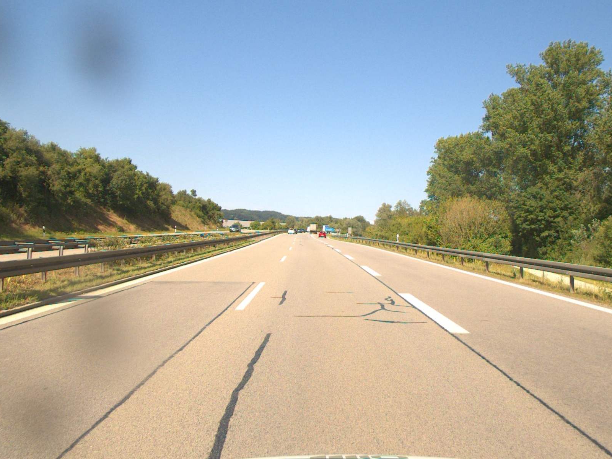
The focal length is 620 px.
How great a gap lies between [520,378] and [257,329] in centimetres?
442

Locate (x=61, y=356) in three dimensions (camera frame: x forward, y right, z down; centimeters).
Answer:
(756, -295, 146)

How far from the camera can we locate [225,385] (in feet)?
20.1

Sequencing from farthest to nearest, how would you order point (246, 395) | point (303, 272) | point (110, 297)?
point (303, 272)
point (110, 297)
point (246, 395)

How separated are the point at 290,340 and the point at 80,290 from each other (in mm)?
7493

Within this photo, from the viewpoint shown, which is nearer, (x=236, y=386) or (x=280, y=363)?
(x=236, y=386)

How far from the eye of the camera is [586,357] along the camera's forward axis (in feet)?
25.0

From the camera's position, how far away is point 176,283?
17452 mm

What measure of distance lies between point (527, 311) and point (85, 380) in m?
8.83

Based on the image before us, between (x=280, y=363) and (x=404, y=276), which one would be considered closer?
(x=280, y=363)

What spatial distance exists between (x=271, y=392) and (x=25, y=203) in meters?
57.5

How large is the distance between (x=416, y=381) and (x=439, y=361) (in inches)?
44.3

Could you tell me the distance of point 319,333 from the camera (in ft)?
30.1

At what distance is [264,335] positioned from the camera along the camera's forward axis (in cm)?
907

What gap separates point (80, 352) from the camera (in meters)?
7.82

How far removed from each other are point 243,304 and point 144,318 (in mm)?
2571

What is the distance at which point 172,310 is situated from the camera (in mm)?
11782

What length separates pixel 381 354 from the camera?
25.1 feet

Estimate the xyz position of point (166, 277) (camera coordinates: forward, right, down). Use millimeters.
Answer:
(19107, -4258, 1417)

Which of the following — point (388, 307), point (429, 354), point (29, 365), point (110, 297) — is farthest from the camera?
point (110, 297)

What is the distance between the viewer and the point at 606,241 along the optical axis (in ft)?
207

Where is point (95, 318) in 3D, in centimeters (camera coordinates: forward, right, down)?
(1062, -358, 144)
